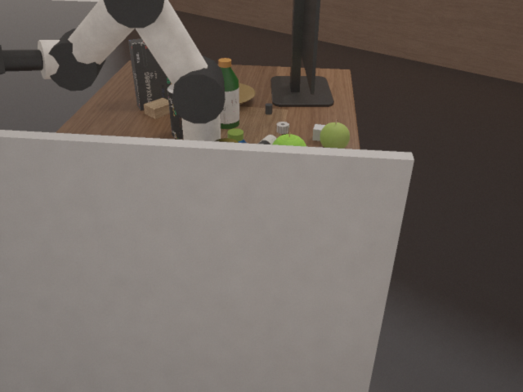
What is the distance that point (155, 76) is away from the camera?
1.30 m

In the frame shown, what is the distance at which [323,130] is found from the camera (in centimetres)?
112.4

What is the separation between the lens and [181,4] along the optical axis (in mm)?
5146

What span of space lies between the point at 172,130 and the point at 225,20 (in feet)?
13.19

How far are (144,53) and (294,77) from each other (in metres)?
0.41

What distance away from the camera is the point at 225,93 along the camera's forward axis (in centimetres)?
118.5

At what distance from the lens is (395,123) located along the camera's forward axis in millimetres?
2925

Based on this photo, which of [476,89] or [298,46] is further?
[476,89]

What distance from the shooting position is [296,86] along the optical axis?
1.41 meters

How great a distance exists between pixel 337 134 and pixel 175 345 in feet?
1.84

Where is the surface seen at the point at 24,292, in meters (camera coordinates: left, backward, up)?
(0.389, -0.821, -0.159)

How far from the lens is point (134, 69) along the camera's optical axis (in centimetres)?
127.4

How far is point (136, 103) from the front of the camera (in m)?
1.35

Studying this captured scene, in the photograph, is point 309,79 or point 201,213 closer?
point 201,213

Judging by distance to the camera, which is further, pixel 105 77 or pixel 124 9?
pixel 105 77

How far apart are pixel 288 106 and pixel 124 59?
2.88m

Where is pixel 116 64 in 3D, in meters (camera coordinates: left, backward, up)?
(1.090, -3.763, 0.985)
